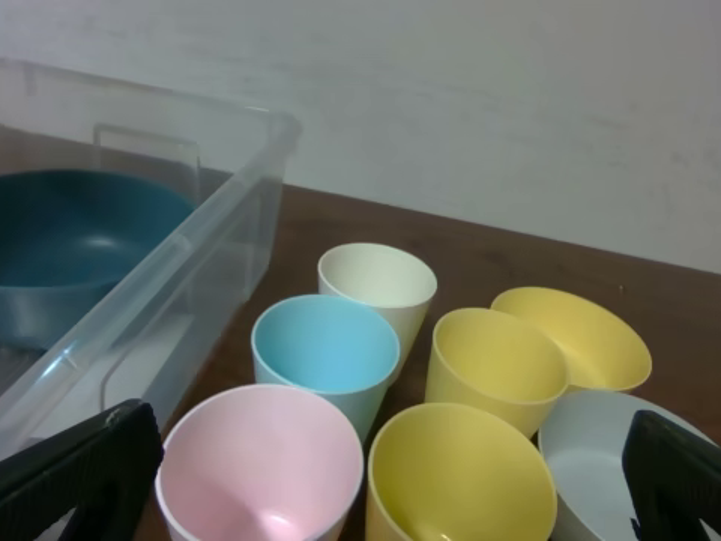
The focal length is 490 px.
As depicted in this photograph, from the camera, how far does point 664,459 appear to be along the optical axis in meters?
0.077

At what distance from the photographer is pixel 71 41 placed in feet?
1.911

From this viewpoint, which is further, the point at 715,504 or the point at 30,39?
the point at 30,39

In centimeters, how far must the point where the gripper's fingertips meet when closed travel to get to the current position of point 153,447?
4.6

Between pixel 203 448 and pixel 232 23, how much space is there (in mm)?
485

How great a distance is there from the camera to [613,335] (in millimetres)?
378

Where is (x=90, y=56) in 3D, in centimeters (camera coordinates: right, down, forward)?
(-31.8, -25.3, 58.8)

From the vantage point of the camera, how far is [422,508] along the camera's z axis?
252 mm

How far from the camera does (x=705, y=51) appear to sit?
1.557 ft

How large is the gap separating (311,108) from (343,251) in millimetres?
300

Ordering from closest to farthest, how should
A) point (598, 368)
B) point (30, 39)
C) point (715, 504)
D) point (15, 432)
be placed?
point (715, 504) < point (15, 432) < point (598, 368) < point (30, 39)

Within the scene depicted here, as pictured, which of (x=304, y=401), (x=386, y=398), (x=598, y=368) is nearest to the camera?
(x=304, y=401)

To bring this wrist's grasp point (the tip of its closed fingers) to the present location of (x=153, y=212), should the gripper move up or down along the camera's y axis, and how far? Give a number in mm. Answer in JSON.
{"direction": "up", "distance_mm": 82}

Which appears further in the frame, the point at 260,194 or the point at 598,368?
the point at 598,368

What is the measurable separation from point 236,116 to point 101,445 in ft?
1.191

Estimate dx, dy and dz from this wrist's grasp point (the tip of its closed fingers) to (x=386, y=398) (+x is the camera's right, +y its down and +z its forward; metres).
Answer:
(0.014, 0.054, 0.242)

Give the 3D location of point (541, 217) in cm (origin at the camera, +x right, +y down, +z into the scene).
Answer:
(22.4, -6.6, 59.0)

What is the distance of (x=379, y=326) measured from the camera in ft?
0.897

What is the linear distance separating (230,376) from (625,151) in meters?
0.483

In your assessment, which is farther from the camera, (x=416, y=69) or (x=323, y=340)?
(x=416, y=69)

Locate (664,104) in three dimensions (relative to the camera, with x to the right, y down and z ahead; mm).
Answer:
(328, -179, 504)

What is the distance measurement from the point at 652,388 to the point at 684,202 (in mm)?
282

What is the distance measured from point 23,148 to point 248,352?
287mm

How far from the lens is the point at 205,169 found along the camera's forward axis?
42.7cm

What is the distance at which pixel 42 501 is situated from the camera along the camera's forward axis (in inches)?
2.75

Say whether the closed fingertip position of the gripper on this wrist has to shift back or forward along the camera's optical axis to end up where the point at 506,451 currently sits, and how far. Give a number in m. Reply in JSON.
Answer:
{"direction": "forward", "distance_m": 0.123}

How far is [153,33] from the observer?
56.1cm
